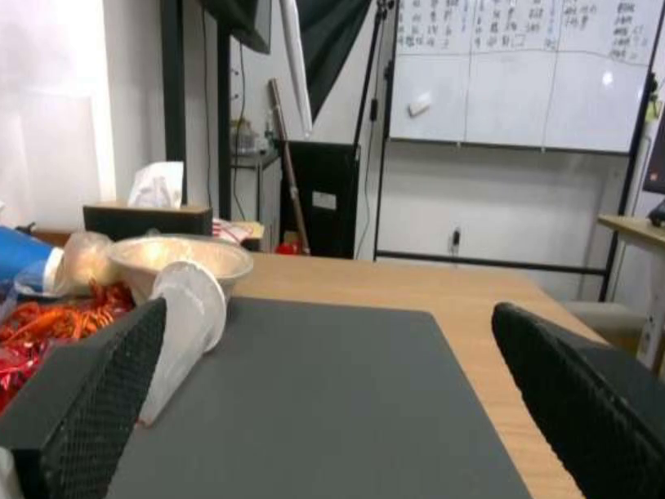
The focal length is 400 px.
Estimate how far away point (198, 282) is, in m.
0.419
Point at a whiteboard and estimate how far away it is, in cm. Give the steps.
Position in the image: (521, 72)
Edge pixels: (395, 61), (646, 76)
Size in pixels = sqrt((646 - 395)**2 + (76 - 61)**2) = 251 px
Physical size ~ 141.9 cm
Depth = focal length * physical size / size in pixels = 400 * 141.9 / 251 = 226.1 cm
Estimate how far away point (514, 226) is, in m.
2.884
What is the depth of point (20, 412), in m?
0.072
